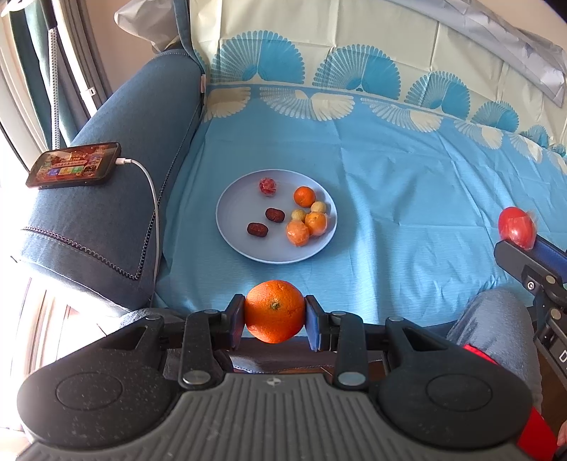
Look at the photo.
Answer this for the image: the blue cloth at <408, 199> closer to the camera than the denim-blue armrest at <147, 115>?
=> No.
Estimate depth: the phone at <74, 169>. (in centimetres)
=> The depth is 28.1 cm.
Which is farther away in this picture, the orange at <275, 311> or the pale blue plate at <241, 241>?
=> That would be the pale blue plate.
